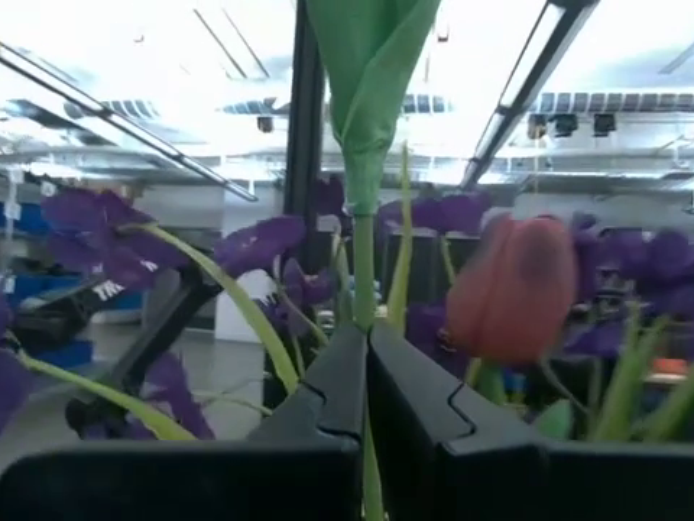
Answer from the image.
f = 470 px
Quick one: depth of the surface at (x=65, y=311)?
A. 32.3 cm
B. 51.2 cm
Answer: B.
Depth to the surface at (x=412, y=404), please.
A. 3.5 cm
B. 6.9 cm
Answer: B.
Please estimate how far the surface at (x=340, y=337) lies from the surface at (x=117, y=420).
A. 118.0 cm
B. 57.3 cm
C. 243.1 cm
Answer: B.
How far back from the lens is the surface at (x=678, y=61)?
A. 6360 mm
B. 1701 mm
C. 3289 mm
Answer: C.
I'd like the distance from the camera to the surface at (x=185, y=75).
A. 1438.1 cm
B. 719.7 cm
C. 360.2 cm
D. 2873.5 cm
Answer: C.
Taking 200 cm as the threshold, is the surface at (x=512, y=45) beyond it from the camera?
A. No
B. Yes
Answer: B.
